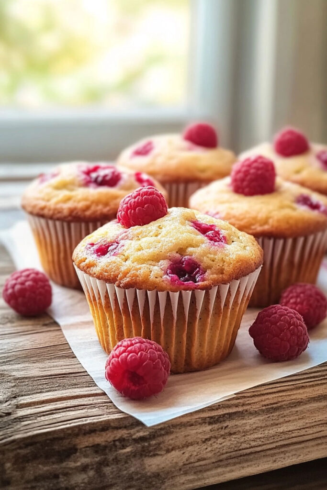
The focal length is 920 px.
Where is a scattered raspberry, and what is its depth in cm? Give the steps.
Location: (138, 368)
Endpoints: (106, 362), (168, 373)
Apparent size = sqrt((168 - 106)^2 + (373 - 362)^2) = 63 px
Actual size ≈ 2.3 cm
Depth = focal length * actual size / apparent size = 920 * 2.3 / 63 = 33.6 cm
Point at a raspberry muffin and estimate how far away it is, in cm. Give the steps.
Location: (168, 280)
Endpoints: (83, 240), (242, 315)
Apparent size = sqrt((242 - 83)^2 + (315 - 240)^2) = 176 px
Actual size ≈ 7.0 cm
Depth = focal length * actual size / apparent size = 920 * 7.0 / 176 = 36.6 cm
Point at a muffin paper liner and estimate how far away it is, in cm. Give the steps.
Location: (171, 318)
Endpoints: (90, 309), (239, 324)
Apparent size = sqrt((239 - 90)^2 + (324 - 309)^2) = 150 px
Actual size ≈ 6.0 cm
Depth = focal length * actual size / apparent size = 920 * 6.0 / 150 = 36.8 cm
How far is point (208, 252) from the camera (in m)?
0.363
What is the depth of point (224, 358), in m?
0.376
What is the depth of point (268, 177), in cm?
43.7
